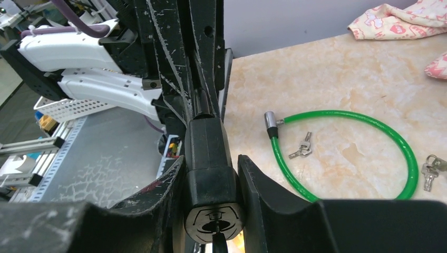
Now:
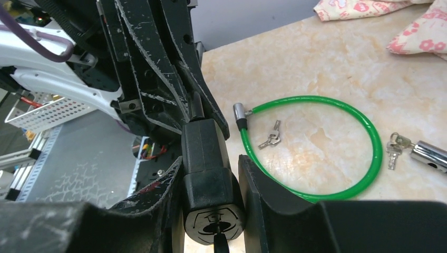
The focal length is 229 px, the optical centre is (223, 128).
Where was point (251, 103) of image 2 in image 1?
[281, 113]
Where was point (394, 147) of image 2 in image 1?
[430, 169]
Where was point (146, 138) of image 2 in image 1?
[173, 137]
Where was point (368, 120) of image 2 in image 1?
[403, 140]
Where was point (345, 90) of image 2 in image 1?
[379, 109]
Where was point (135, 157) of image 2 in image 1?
[161, 155]
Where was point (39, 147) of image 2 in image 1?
[62, 136]
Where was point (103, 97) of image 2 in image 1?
[144, 97]
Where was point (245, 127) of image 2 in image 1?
[276, 136]
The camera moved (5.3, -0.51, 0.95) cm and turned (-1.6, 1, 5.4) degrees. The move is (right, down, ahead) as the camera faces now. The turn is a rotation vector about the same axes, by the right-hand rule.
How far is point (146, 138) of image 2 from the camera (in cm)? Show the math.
Match in image 1: (173, 137)
Lens distortion: small
With the camera's turn undone = (173, 137) rotated by (1.6, -1, -5.4) degrees = (170, 135)
Parallax in x = 170 - 146 = 24 px
Pixels from centre = 170 - 223 = -53 px
Depth = (focal length · move right - pixels from centre · move ahead) / parallax = (229 · 5.3 - (-53) · 0.95) / 24 = (1213.7 - (-50.35)) / 24 = 1264.05 / 24 = 52.7 cm
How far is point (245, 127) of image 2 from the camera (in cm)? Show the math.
Match in image 1: (276, 136)
Lens distortion: small
With the camera's turn undone = (276, 136) rotated by (1.6, -1, -5.4) degrees = (272, 125)
Parallax in x = 272 - 245 = 27 px
Pixels from centre = 272 - 223 = 49 px
Depth = (focal length · move right - pixels from centre · move ahead) / parallax = (229 · 5.3 - 49 · 0.95) / 27 = (1213.7 - 46.55) / 27 = 1167.15 / 27 = 43.2 cm
